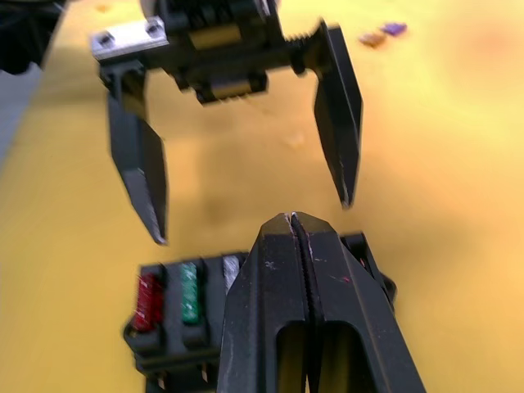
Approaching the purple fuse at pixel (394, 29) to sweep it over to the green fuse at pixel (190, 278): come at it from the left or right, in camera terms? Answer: right
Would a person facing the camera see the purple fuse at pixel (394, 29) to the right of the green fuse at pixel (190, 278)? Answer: no
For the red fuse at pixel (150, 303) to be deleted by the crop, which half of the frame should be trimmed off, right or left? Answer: left
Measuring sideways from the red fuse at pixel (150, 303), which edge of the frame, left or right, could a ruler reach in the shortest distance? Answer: left
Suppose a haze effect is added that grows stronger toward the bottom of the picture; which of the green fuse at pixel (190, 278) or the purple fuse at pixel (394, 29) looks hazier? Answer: the green fuse
